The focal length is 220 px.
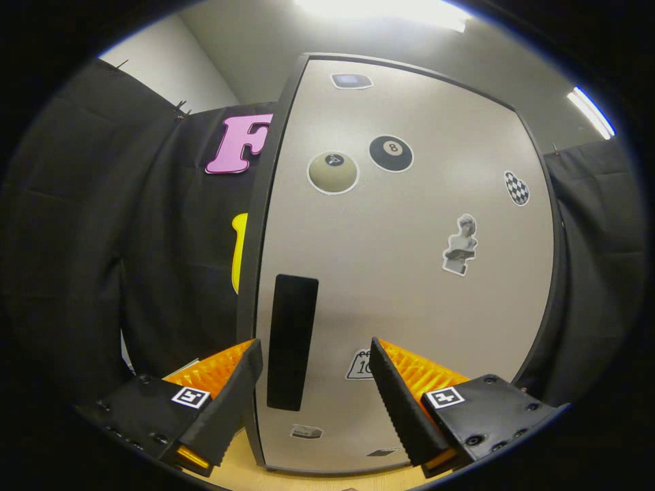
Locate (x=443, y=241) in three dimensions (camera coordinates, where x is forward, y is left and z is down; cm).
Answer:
(18.3, -10.4, -0.5)

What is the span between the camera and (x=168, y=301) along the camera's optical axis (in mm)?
650

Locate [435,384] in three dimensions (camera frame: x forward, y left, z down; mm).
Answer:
(76, -52, 74)

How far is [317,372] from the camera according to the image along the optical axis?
169 mm

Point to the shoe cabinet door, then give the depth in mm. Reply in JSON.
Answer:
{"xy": [411, 273], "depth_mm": 180}

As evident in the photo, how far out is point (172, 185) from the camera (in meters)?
0.721

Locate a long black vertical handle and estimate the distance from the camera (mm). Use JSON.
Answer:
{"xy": [292, 341], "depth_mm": 169}

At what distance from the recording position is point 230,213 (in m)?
0.707

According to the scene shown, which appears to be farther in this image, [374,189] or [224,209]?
[224,209]

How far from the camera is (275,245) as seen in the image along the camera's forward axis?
175 mm

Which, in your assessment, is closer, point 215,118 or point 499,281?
point 499,281

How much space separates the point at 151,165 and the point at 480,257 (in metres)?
1.133

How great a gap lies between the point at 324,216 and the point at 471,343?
211 mm

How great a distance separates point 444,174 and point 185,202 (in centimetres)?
84.6

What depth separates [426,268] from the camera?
0.594ft

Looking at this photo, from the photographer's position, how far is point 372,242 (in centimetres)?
18.0

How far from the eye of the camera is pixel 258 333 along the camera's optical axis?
16.6 cm

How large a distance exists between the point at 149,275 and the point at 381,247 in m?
0.886

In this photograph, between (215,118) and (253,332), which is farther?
(215,118)
